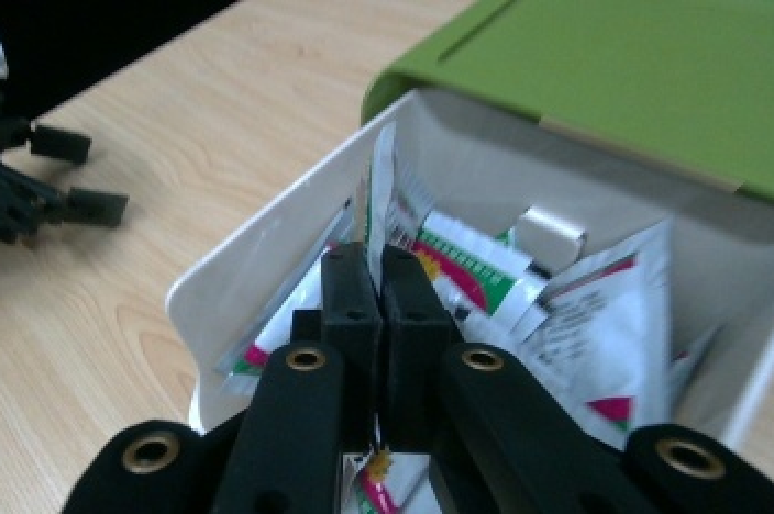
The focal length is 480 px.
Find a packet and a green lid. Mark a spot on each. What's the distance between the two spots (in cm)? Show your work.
Packet: pixel (594, 354), depth ≈ 14.9 cm
Green lid: pixel (649, 73), depth ≈ 16.1 cm
Gap across the image ≈ 9.7 cm
Depth gap = 16.1 - 14.9 = 1.2 cm
Distance = √(gap across the image² + depth gap²) = √(9.7² + 1.2²) = 9.8 cm
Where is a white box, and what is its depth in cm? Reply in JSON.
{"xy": [498, 168], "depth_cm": 18.7}
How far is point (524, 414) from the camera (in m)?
0.061
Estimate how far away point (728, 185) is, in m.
0.126
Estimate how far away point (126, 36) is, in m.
0.677
